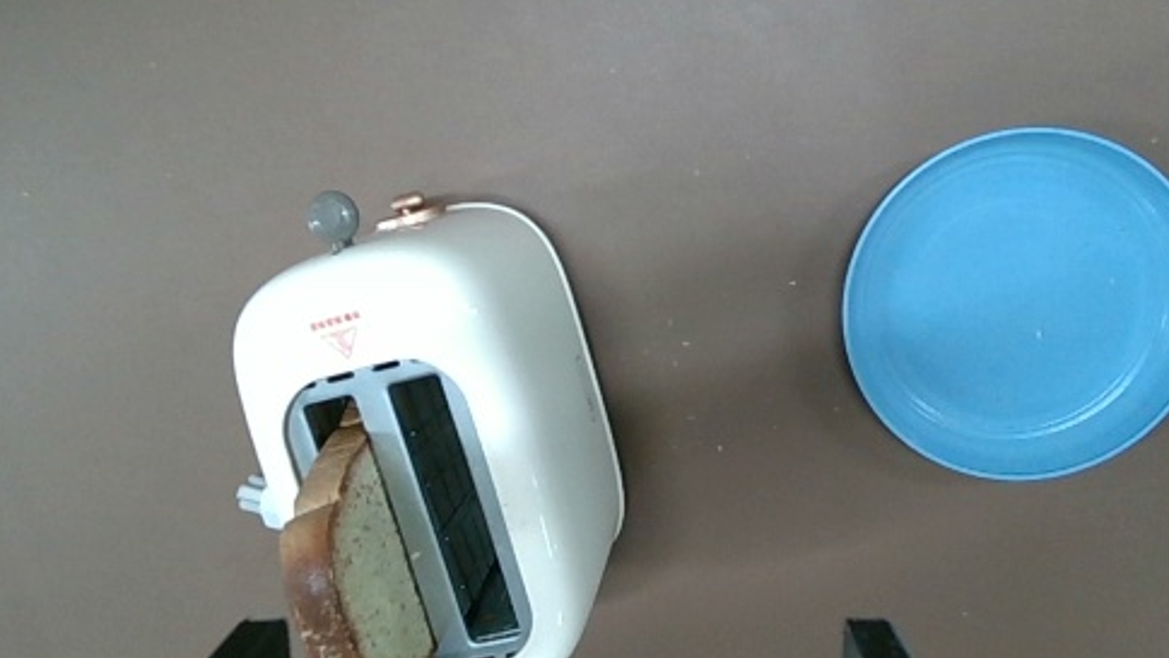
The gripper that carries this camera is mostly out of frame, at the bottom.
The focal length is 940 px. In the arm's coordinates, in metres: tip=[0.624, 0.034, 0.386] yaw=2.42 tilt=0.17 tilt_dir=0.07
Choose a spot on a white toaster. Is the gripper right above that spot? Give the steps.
White toaster: pixel (514, 396)
Spot straight below the gripper: (693, 249)
Error right in the picture ≈ -0.072 m
Error up in the picture ≈ -0.039 m
Picture right, in the arm's axes = (cos(yaw), sin(yaw)) = (cos(2.42), sin(2.42)) = (-0.751, 0.661)
Picture up, in the arm's axes = (-sin(yaw), cos(yaw)) = (-0.661, -0.751)
Move = error right × picture right + error up × picture up = -0.072 × (-0.751, 0.661) + (-0.039) × (-0.661, -0.751) = (0.080, -0.018) m
New position = tip + move = (0.624, 0.034) + (0.080, -0.018) = (0.704, 0.016) m
Distance to move = √(0.080² + (-0.018)²) = 0.082 m
Lined up (within 0.02 m)? 0.082 ≥ 0.02, so no
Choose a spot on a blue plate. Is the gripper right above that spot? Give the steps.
Blue plate: pixel (1032, 302)
Spot straight below the gripper: (693, 249)
Error right in the picture ≈ 0.192 m
Error up in the picture ≈ -0.031 m
Picture right, in the arm's axes = (cos(yaw), sin(yaw)) = (cos(2.42), sin(2.42)) = (-0.751, 0.661)
Picture up, in the arm's axes = (-sin(yaw), cos(yaw)) = (-0.661, -0.751)
Move = error right × picture right + error up × picture up = 0.192 × (-0.751, 0.661) + (-0.031) × (-0.661, -0.751) = (-0.124, 0.150) m
New position = tip + move = (0.624, 0.034) + (-0.124, 0.150) = (0.500, 0.184) m
Distance to move = √((-0.124)² + 0.150²) = 0.195 m
Lined up (within 0.02 m)? 0.195 ≥ 0.02, so no
